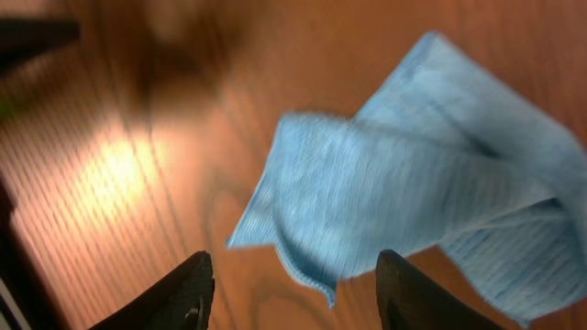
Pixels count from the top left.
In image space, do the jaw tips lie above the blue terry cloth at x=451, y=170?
no
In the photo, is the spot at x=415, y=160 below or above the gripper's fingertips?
above
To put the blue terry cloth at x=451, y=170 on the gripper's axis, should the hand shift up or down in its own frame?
down
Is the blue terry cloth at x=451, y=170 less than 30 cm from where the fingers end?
yes
